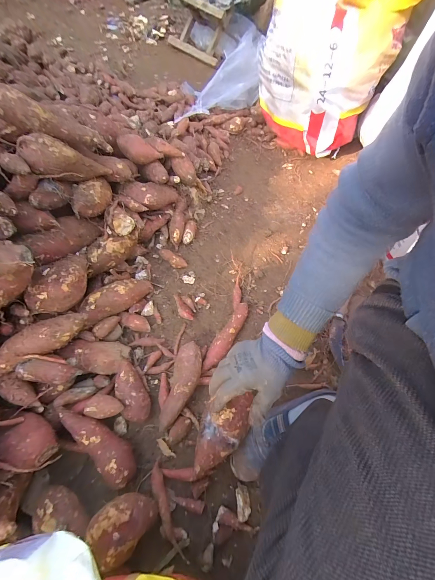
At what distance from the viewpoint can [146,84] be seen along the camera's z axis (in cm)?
101.2

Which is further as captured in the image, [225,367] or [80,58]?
[80,58]

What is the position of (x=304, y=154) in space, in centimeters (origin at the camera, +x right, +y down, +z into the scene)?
(29.9, -46.6, 89.3)

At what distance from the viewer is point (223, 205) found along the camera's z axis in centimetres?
78.0

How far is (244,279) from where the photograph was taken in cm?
65.5

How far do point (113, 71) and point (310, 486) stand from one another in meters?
1.35

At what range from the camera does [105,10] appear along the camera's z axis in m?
1.15

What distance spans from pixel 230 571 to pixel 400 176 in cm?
58.0

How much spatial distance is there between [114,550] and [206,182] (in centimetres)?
79.8

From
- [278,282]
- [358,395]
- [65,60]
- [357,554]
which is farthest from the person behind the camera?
[65,60]

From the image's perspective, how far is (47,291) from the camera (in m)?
0.45

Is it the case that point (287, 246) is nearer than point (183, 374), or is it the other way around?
point (183, 374)

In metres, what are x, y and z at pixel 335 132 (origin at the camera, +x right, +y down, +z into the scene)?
(0.350, -0.467, 0.772)

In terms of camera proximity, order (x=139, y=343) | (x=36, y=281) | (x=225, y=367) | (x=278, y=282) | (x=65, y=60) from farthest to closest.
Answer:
(x=65, y=60) > (x=278, y=282) > (x=139, y=343) > (x=36, y=281) > (x=225, y=367)

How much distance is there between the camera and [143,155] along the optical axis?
600 millimetres

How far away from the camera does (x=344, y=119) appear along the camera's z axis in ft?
2.47

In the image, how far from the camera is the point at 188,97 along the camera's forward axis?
0.97 meters

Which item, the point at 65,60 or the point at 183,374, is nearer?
the point at 183,374

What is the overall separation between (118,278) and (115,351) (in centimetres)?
16.2

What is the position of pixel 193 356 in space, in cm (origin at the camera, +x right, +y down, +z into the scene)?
(-4.8, 13.3, 52.3)

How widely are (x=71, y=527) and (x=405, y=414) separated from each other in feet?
1.64

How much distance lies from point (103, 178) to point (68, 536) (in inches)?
22.21

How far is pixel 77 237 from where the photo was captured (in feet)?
1.70
